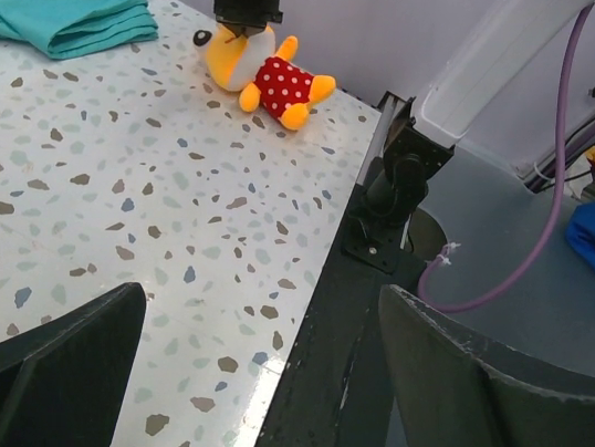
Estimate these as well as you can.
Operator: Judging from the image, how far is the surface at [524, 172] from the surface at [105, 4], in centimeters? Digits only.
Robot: 73.0
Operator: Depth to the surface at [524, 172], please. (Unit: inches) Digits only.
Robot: 30.6
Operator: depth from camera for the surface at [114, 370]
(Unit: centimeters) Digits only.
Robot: 11.8
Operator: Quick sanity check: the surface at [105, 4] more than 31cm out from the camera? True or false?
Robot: True
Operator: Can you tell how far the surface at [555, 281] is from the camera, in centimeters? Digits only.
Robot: 63.8
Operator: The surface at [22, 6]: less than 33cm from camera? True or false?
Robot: False
